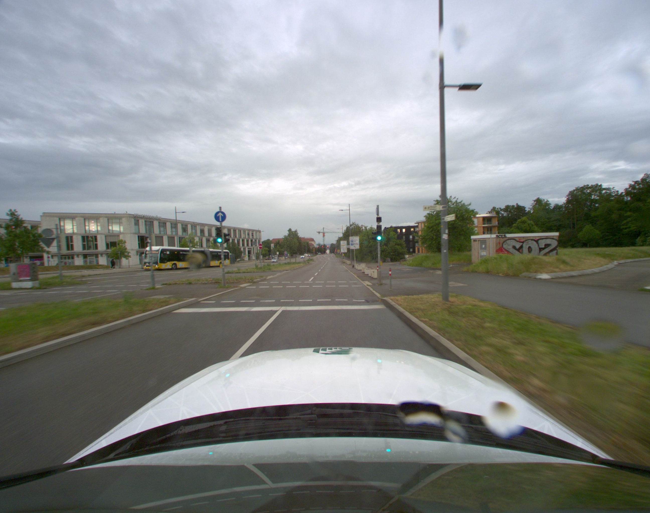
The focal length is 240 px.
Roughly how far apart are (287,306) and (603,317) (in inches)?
291

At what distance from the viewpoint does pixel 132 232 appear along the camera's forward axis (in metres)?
59.8

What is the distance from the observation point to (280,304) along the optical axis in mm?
7929

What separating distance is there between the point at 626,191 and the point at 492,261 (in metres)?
109

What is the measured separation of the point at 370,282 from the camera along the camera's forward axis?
14118 millimetres

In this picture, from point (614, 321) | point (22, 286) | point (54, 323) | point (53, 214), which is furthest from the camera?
point (53, 214)

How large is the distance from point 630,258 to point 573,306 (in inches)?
1201

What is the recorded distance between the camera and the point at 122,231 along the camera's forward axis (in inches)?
2298

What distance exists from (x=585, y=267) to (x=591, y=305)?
508 inches

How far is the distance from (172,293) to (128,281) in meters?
10.1

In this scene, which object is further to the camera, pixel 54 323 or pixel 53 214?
pixel 53 214

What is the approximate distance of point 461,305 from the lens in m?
6.39

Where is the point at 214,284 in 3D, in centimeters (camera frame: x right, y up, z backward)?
(-663, -167, -1396)

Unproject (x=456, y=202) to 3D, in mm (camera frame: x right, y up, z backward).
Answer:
(13576, 5516, -25951)

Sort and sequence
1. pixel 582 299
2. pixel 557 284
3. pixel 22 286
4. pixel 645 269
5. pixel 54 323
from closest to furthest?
pixel 54 323, pixel 582 299, pixel 557 284, pixel 22 286, pixel 645 269

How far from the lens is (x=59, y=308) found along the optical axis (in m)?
7.10

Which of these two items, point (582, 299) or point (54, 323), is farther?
point (582, 299)

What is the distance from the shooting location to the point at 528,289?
28.9ft

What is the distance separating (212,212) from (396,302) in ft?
32.6

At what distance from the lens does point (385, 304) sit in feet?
25.1

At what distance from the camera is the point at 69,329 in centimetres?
475

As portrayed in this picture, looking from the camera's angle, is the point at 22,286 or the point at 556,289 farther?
the point at 22,286

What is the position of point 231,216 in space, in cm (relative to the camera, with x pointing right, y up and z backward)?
(-512, 201, -1263)
